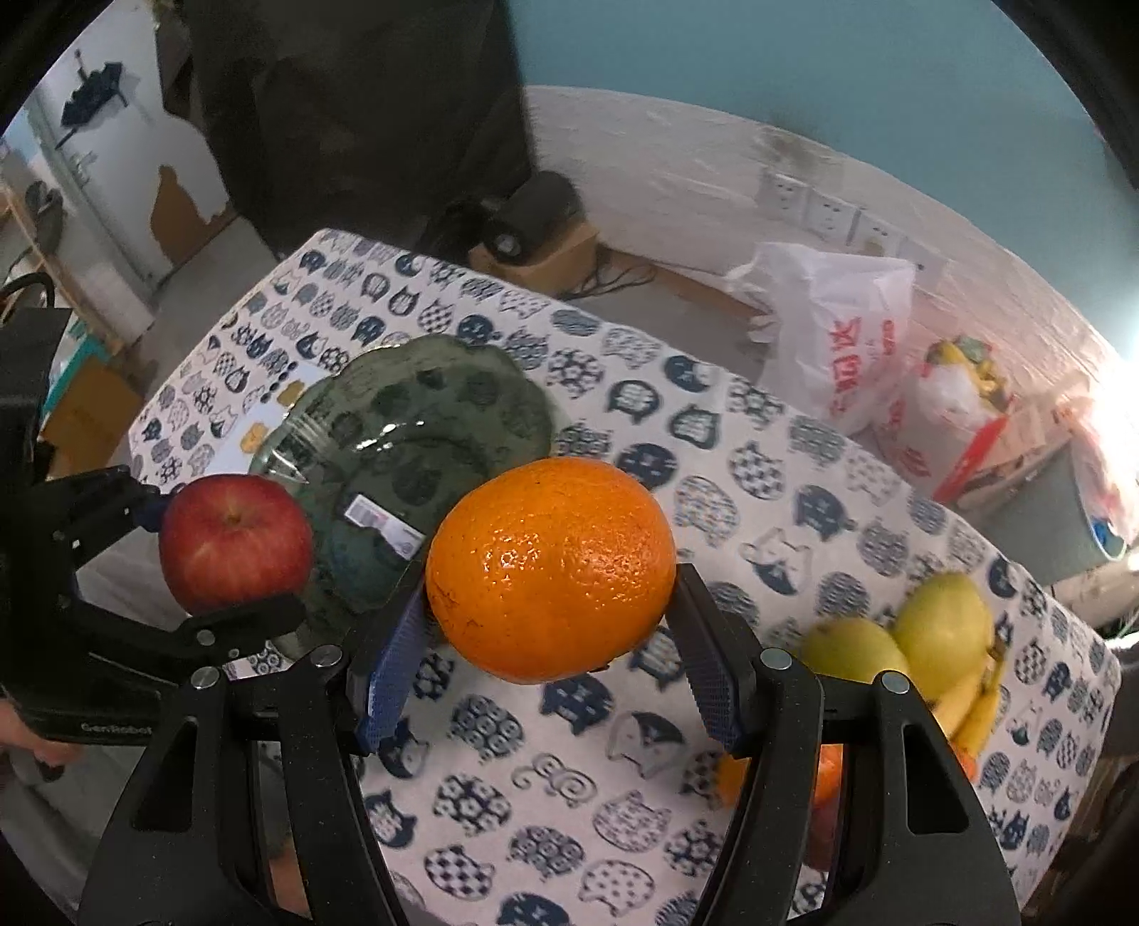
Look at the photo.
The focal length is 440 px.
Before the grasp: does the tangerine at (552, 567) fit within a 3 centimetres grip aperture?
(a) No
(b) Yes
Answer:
(a)
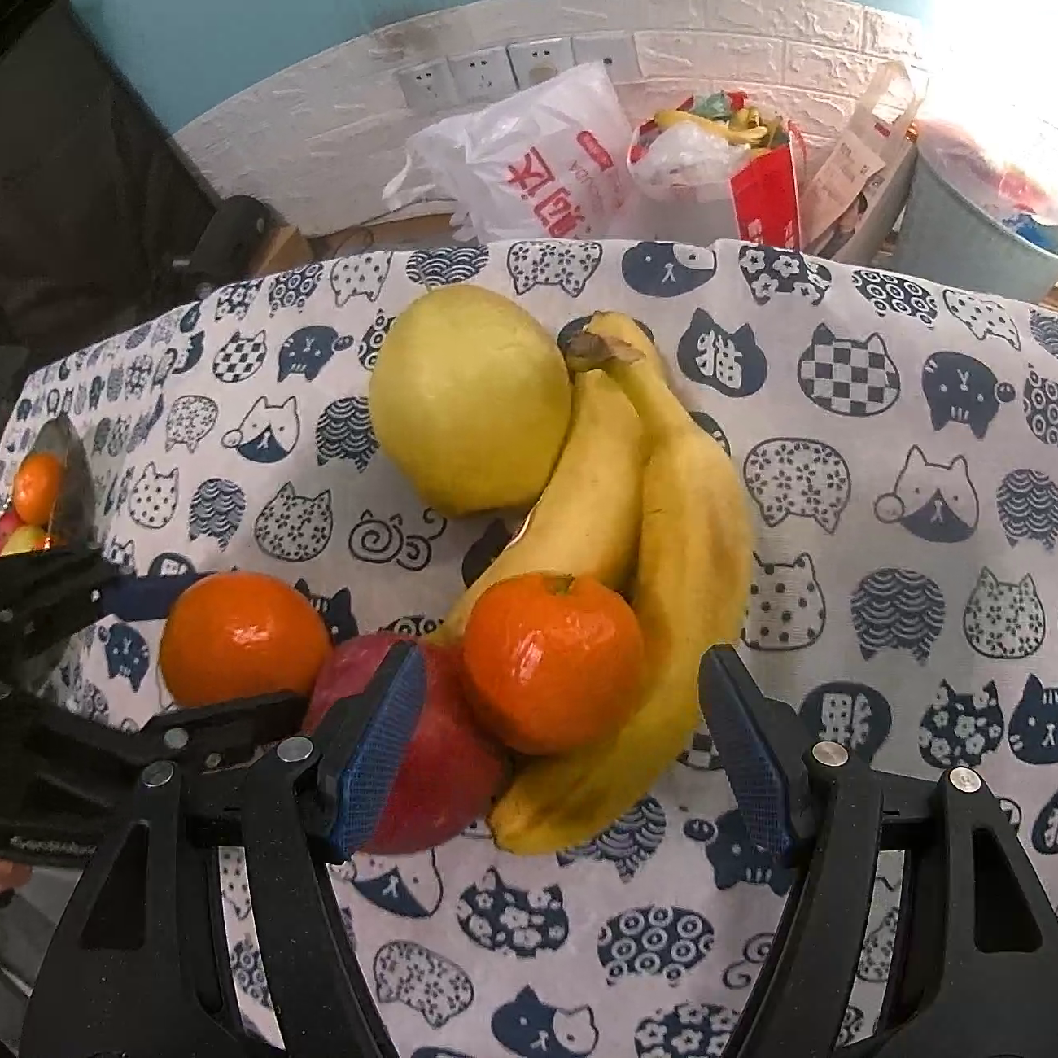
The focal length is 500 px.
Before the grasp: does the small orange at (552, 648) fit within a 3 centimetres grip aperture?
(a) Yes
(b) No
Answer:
(b)
